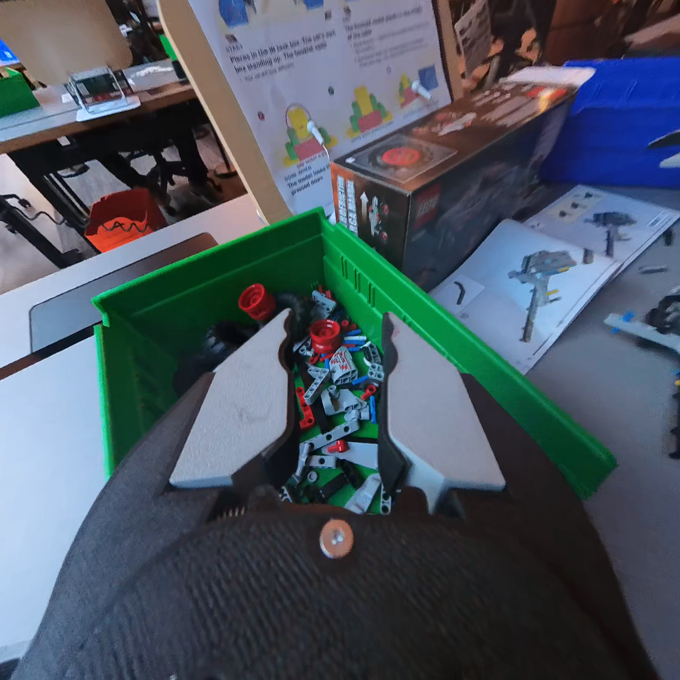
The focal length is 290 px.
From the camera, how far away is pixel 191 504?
0.192 ft

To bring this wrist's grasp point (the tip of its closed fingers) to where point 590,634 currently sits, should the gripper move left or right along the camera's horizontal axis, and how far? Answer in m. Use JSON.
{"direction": "right", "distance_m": 0.036}

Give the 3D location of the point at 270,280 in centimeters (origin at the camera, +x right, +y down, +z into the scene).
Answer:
(-7.2, -6.1, 29.6)

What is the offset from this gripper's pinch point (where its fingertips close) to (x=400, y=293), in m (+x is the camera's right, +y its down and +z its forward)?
(0.046, -0.021, 0.065)

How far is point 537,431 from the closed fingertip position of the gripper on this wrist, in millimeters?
127

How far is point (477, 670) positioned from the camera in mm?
37

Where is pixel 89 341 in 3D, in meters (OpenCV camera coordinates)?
(-0.297, 0.002, 0.338)

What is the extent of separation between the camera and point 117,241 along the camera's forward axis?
1426 millimetres

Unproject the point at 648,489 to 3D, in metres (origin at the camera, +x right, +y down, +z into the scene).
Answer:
(0.222, 0.108, 0.205)

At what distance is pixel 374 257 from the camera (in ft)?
0.749

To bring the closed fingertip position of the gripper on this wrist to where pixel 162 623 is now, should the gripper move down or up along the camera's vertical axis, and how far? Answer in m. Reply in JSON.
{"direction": "down", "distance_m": 0.056}

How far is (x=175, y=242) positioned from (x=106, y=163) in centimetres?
181.8

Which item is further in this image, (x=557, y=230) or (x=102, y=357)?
(x=557, y=230)

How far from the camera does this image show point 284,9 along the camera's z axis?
25.5 cm

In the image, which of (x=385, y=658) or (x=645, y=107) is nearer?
(x=385, y=658)

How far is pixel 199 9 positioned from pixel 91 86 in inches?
55.28

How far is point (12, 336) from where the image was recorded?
0.355 meters

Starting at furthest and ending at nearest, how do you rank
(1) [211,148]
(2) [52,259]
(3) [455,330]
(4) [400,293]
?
(1) [211,148] → (2) [52,259] → (4) [400,293] → (3) [455,330]

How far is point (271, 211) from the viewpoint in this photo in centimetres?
28.6

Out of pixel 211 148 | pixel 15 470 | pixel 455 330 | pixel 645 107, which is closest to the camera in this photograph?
pixel 455 330

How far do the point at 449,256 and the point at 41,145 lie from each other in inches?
63.70

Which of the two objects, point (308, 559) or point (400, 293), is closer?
point (308, 559)

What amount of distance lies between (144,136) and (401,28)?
1374 millimetres

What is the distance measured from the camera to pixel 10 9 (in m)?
0.855

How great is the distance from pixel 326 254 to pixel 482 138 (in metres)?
0.171

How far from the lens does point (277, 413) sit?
79 mm

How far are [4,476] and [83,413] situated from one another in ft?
0.231
